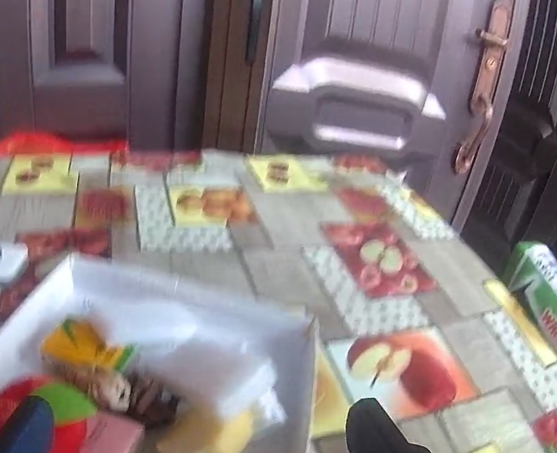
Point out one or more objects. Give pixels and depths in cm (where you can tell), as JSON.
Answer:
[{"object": "fruit-print table", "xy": [400, 343], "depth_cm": 43.3}, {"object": "red plush apple", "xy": [63, 431]}]

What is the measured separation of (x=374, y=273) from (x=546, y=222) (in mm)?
1637

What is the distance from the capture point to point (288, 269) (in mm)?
505

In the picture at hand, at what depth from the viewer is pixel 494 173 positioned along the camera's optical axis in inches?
74.57

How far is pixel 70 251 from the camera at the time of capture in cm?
44.3

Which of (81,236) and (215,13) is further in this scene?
(215,13)

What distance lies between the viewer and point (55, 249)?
0.442 metres

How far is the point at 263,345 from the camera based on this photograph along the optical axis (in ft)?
1.261

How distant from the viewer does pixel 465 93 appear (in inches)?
42.36

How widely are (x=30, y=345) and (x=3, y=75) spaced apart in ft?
2.455

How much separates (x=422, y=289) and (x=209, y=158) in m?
0.423

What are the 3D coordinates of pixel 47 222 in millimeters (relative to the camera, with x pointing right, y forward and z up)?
(-298, 481, 14)

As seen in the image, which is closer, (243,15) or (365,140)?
(243,15)

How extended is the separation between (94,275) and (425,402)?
1.164ft

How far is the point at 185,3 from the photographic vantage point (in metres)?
0.769

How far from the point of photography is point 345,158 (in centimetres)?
83.7

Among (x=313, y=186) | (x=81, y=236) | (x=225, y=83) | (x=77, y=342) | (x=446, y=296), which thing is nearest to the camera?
(x=77, y=342)

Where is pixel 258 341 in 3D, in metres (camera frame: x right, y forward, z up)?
(-0.018, 0.386, -0.110)
